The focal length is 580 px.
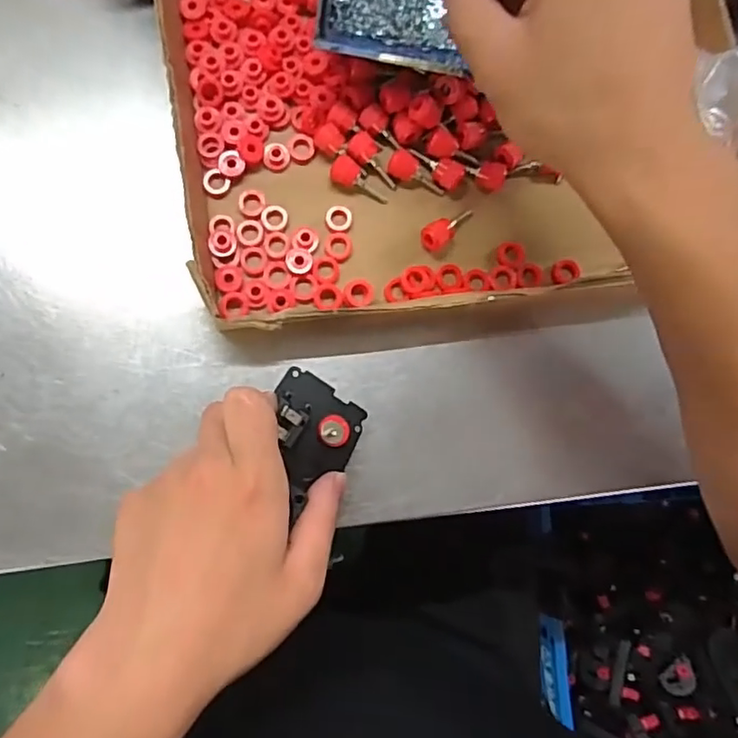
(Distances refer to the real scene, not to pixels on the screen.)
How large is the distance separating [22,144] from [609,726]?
3.286 ft

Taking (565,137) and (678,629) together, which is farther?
(678,629)

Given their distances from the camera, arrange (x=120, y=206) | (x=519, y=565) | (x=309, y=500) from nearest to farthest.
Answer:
1. (x=309, y=500)
2. (x=120, y=206)
3. (x=519, y=565)

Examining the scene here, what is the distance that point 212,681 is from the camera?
0.732 ft

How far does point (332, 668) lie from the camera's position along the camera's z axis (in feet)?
1.218

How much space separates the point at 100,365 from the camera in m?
0.305

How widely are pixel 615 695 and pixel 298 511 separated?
2.710 feet

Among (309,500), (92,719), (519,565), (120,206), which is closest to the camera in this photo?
(92,719)

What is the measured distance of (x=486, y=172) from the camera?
1.116ft

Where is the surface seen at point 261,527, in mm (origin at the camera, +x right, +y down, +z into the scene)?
(-47, 67, 243)

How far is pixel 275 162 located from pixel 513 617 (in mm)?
388

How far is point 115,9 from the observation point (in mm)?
322

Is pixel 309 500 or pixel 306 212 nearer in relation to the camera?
pixel 309 500

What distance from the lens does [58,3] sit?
30.9 cm

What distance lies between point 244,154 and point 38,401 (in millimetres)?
176

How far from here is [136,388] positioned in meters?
0.309

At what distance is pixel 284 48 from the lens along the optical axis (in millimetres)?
328

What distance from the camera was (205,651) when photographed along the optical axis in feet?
0.721

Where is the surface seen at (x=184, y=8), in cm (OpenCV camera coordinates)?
(-10.7, -20.6, 31.8)

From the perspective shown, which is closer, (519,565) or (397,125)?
(397,125)

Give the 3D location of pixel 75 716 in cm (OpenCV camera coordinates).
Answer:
(-11.1, 13.0, 21.1)

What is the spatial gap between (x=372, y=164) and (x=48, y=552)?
279mm

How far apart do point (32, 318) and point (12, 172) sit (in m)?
0.085
